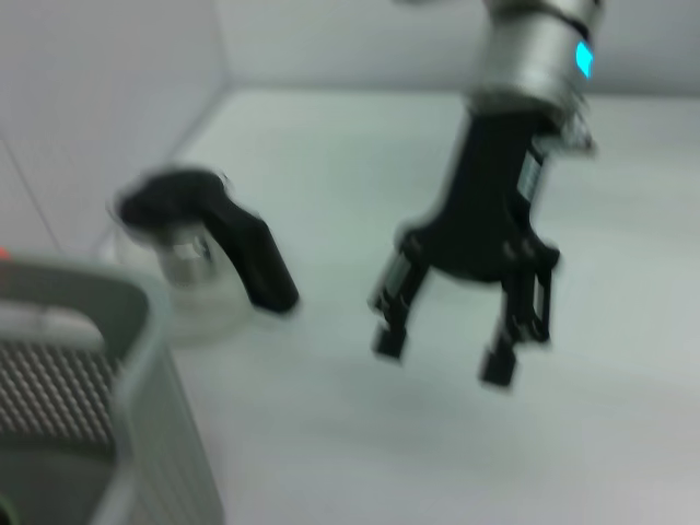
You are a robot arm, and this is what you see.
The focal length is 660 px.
Given the spot at pixel [660, 222] and the spot at pixel [593, 498], return the one farther from the camera.

The spot at pixel [660, 222], by depth.

Which is closer to the camera if you compare the spot at pixel [78, 269] and the spot at pixel [535, 389]?

Should be the spot at pixel [78, 269].

Depth estimate for the spot at pixel [154, 131], please.

Looks like 0.717 meters.

What depth does the camera see the spot at pixel [116, 106] at?

Roughly 0.652 meters.

From the camera, how far is the spot at pixel [81, 420]?

Looks like 0.427 meters.

So how far is the spot at pixel [660, 222] from the spot at pixel [535, 389]?

Straight line: 0.238 meters.

